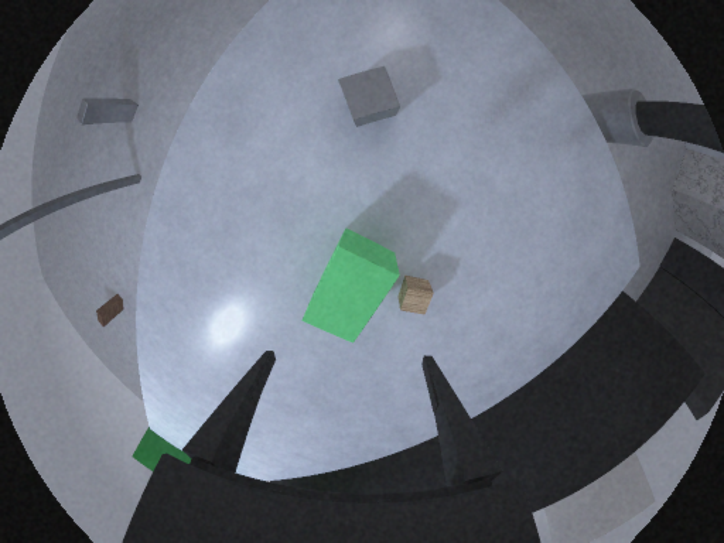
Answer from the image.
Question: Find the gripper displacement, left-right and up-down in the camera view, that aligns it with the cube at (369, 96). No need to be exact.
Answer: Right by 0 in, up by 6 in

Question: For the next grasp on the block at (415, 294), shift left or shift right?
Answer: Right

Question: How much higher or lower than the tool line is pixel (246, 142), as seen by the wrist camera? No need to be exact.
Answer: Up by 6 in

Question: Can you tell me how I should move the hand, sideways, vertically and forward or back, to get to pixel (598, 170)? No need to be exact.
Answer: Right by 12 in, up by 6 in, forward by 5 in

Question: How far am I from the block at (351, 286), measured at the fingertips? No need to be exact.
Answer: 3 in

Question: What distance along the pointing axis separates the jaws from pixel (246, 142)? No need to be exact.
Answer: 5 in

Question: Would a 4 in advance of the TCP along its approach vector fall short of the cube at (369, 96)? Write 1 for yes and 0 for no.
Answer: 0

